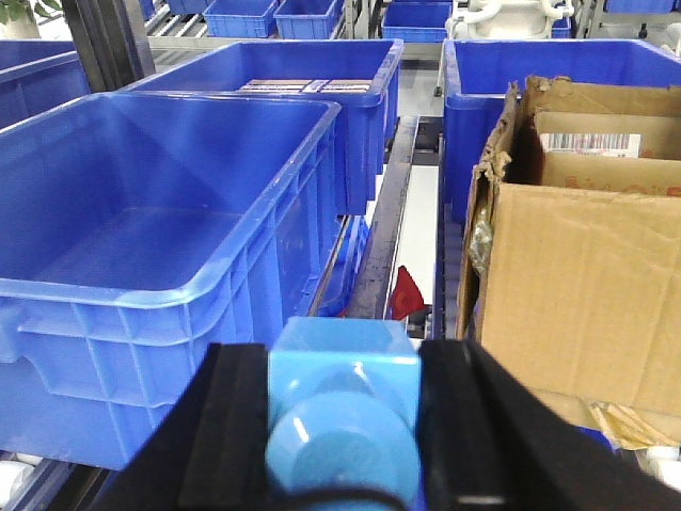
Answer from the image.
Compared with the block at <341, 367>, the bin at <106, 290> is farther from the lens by 18.8cm.
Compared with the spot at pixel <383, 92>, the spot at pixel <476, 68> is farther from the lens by 34.6cm.
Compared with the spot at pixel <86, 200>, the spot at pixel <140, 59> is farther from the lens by 28.8cm.
